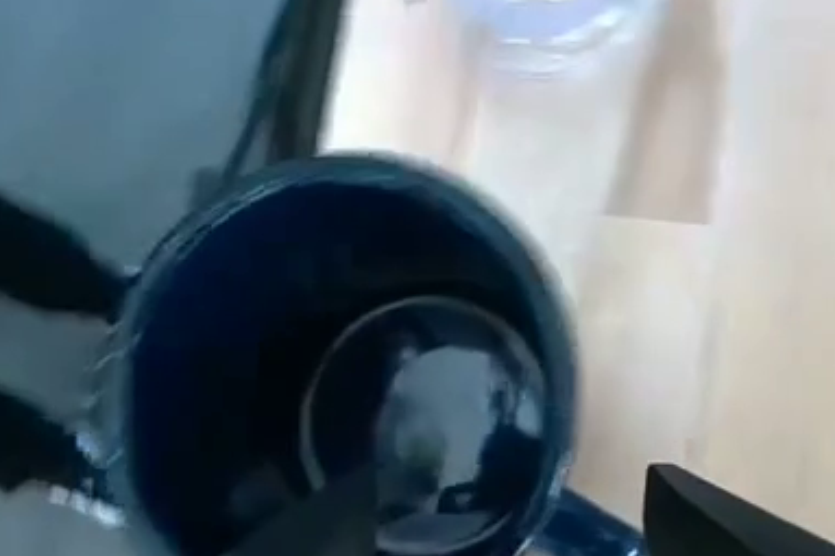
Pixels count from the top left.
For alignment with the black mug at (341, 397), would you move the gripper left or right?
Left
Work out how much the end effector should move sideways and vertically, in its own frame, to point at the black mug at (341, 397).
4.3 centimetres to the left / 2.5 centimetres down
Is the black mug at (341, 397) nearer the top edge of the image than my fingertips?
Yes
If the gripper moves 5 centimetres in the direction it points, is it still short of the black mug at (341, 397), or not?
Yes
